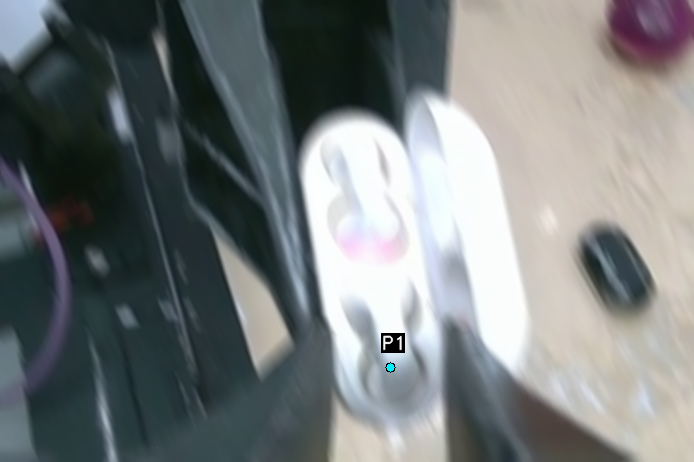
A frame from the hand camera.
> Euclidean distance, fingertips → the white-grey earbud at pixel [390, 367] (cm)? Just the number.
0.7
